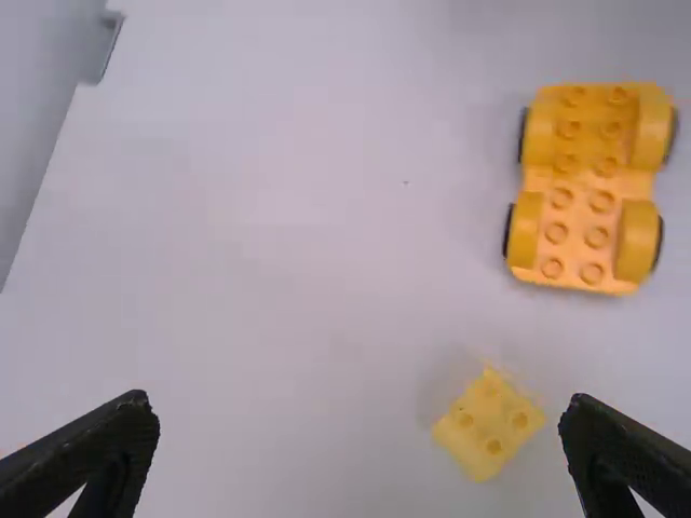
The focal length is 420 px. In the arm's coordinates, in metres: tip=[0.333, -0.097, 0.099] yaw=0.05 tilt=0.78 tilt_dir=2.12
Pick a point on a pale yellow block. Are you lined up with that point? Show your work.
Pale yellow block: at (489, 423)
Spot straight below the gripper: (470, 380)
Gap right in the picture ~ 0.011 m
Gap up in the picture ~ -0.018 m
Picture right, in the arm's axes = (cos(yaw), sin(yaw)) = (cos(0.05), sin(0.05)) = (0.999, 0.050)
Picture up, in the arm's axes = (-sin(yaw), cos(yaw)) = (-0.050, 0.999)
Move = gap right * picture right + gap up * picture up = 0.011 * (0.999, 0.050) + (-0.018) * (-0.050, 0.999) = (0.012, -0.017) m
New position = tip + move = (0.333, -0.097) + (0.012, -0.017) = (0.345, -0.114) m
Length of the move = sqrt(0.012**2 + (-0.017)**2) = 0.021 m
Lined up (within 0.02 m)? 0.021 >= 0.02, so no
